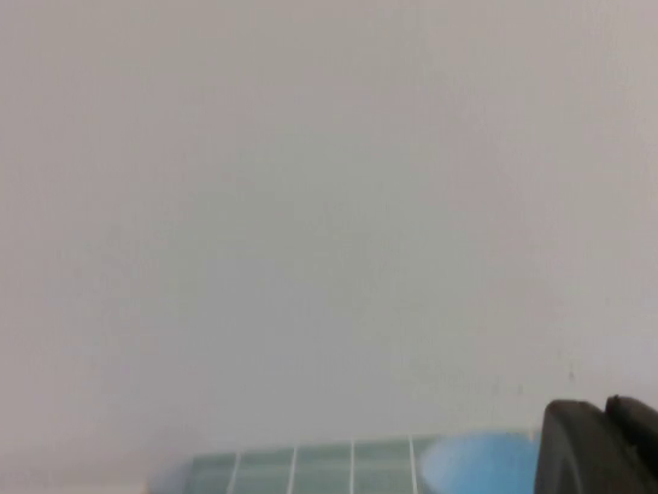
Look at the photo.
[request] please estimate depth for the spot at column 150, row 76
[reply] 0.569m.
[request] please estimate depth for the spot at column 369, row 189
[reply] 0.594m.
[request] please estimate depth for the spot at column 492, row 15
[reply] 0.553m.
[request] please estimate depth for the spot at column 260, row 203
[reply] 0.597m.
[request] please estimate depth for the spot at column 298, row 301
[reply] 0.624m.
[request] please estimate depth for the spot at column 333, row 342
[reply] 0.634m.
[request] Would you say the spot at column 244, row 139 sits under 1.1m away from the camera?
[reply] Yes.
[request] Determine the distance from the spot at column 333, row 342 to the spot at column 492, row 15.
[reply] 0.292m.
